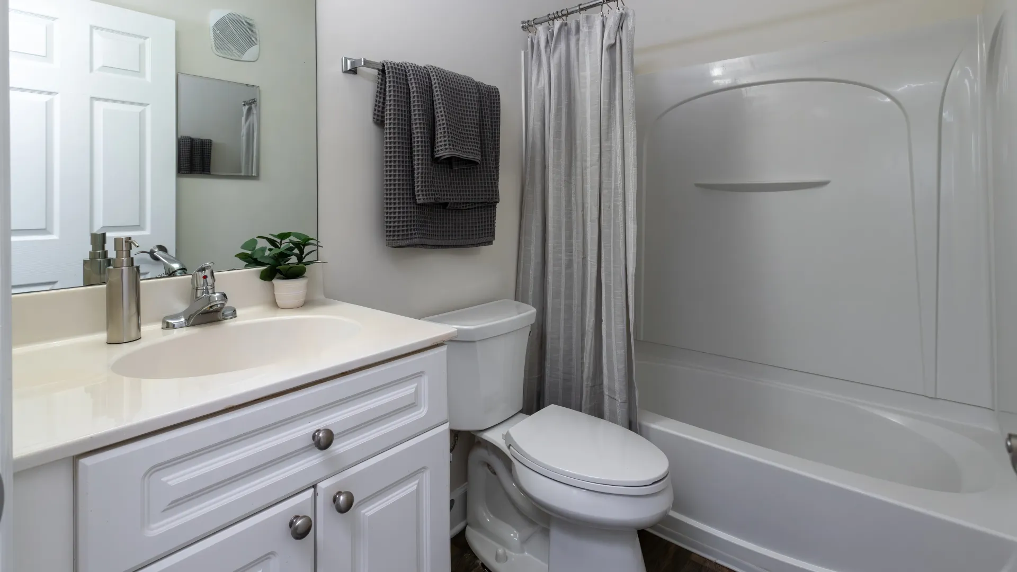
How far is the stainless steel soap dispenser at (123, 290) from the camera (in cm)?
92.4
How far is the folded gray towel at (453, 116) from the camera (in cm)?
148.7
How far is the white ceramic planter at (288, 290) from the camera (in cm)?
121.2
